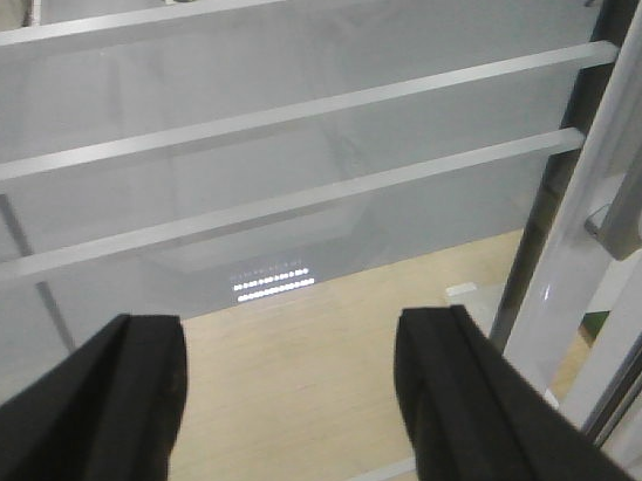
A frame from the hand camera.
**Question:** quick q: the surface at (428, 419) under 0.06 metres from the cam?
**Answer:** Nope

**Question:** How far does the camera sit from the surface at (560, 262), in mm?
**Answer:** ~540 millimetres

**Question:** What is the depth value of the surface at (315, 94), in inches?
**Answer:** ~13.1 inches

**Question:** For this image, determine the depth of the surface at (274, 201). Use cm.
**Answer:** ~35.6 centimetres

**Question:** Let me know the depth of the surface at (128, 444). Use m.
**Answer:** ~0.086 metres

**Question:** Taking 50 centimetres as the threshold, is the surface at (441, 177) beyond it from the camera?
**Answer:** Nope

